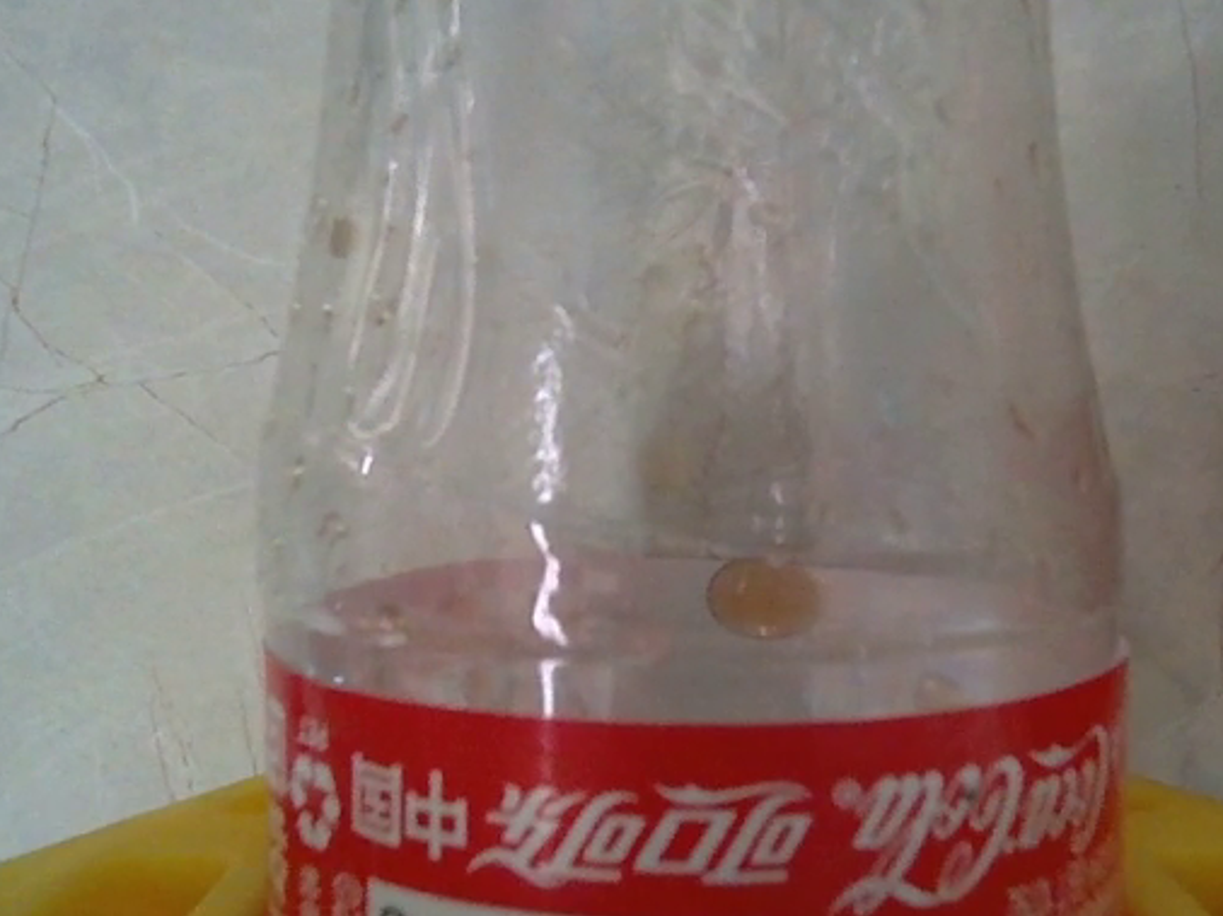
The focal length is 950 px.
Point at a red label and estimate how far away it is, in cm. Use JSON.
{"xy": [690, 830], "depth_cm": 5.0}
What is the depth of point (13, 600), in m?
0.11
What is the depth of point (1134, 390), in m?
0.10
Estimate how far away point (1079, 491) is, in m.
0.10
